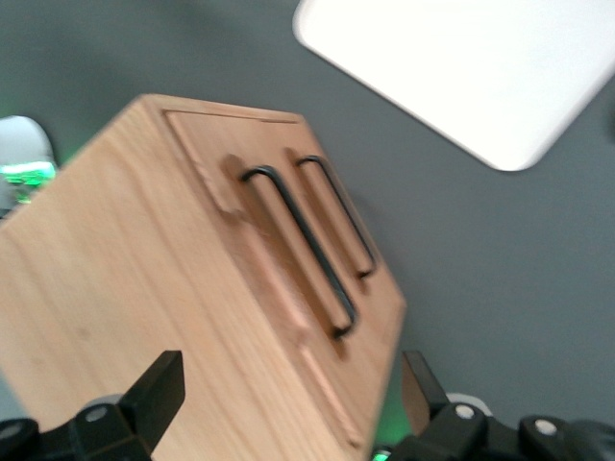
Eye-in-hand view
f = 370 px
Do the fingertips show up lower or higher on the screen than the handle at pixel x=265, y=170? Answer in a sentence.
In the photo, the fingertips appear lower than the handle at pixel x=265, y=170.
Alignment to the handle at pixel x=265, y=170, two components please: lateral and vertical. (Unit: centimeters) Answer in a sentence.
The offset is 3.0 cm left and 8.3 cm up.
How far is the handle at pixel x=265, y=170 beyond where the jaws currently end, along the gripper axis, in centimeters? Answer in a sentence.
I'd say 16.8 cm.
